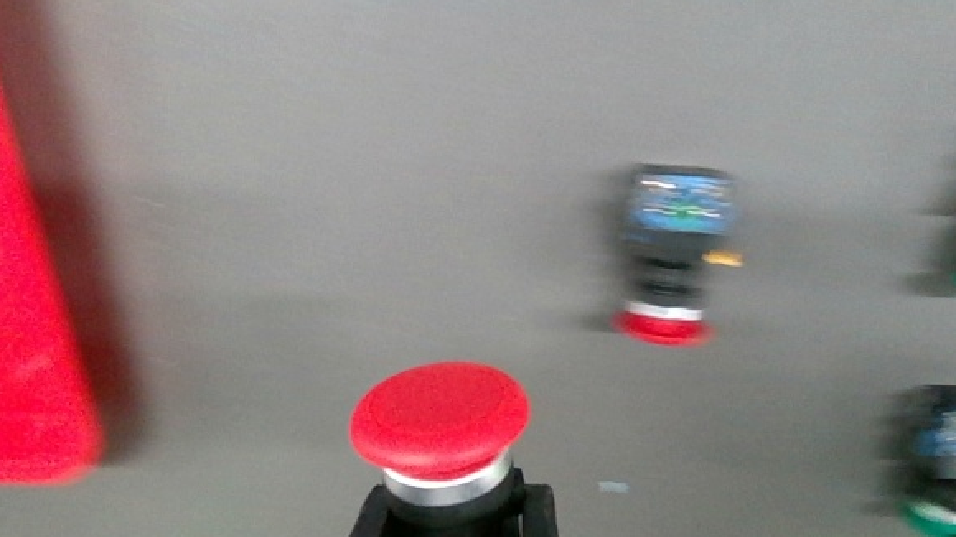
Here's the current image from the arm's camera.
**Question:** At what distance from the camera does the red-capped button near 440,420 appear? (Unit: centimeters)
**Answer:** 14.4

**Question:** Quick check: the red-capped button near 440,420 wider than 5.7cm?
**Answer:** no

